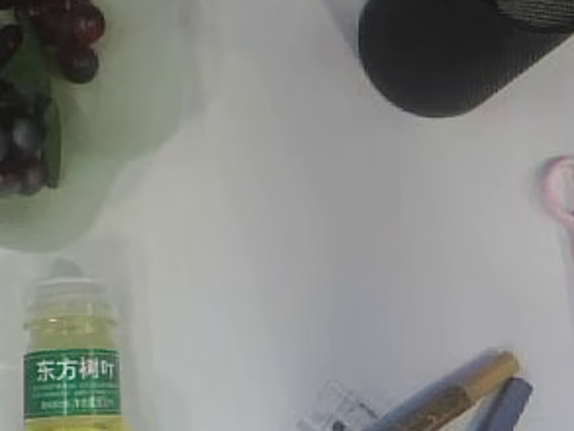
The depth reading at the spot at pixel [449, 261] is 494 mm.
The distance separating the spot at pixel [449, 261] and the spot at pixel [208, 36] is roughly 164 mm.
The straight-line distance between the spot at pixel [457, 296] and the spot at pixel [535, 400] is 63 mm.
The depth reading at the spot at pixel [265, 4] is 501 mm.
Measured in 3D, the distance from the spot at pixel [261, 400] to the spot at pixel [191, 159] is 121 mm.
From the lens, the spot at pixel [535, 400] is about 489 mm away.
